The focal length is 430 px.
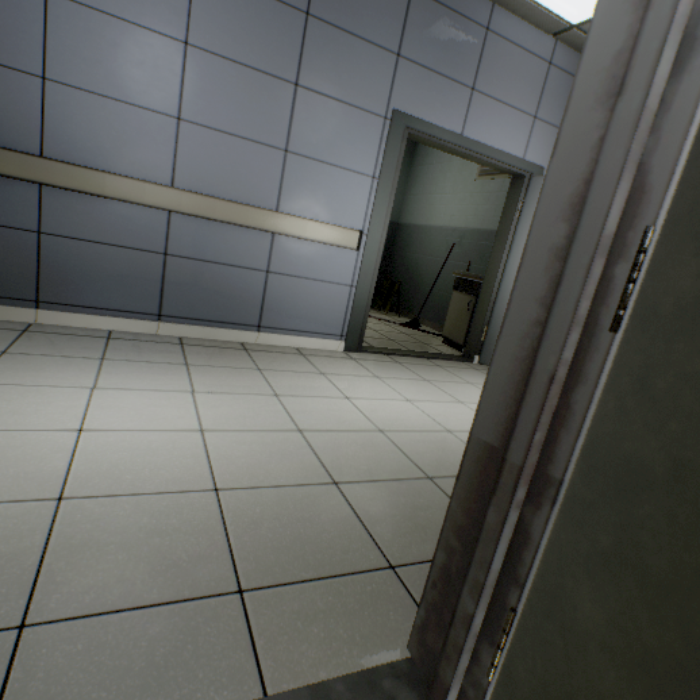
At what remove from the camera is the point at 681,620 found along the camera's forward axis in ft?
1.89

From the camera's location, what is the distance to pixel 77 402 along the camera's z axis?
2098mm

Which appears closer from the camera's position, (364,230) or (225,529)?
(225,529)

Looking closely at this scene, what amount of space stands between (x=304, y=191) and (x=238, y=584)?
3.16 m

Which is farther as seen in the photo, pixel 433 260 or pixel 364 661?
pixel 433 260

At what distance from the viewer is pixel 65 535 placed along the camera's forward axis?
1.27 meters

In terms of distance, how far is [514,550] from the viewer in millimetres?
859

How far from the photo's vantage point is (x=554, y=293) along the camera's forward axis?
79 centimetres

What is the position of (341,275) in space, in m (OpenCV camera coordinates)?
(-0.08, -0.69, 4.02)

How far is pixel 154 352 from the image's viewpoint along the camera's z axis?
3.06 metres

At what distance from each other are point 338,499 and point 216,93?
120 inches

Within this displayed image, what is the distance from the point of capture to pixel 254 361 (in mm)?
3329

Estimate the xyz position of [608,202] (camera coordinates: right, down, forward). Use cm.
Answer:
(43, -24, 72)

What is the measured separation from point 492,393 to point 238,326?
3.12 meters

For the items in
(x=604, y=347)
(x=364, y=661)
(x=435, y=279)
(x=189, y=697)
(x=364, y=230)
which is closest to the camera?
(x=604, y=347)

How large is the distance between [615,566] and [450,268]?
20.9 feet

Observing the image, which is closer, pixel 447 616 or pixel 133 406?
pixel 447 616

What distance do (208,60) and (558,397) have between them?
11.4 feet

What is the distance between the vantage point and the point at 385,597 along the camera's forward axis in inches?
50.9

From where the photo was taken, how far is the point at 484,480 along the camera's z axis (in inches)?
37.3

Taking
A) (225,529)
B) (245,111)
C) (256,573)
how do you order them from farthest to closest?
(245,111) > (225,529) > (256,573)

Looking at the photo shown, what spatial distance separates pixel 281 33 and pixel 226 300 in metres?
2.07

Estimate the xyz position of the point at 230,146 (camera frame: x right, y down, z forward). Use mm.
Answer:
(-921, -1563, 3348)
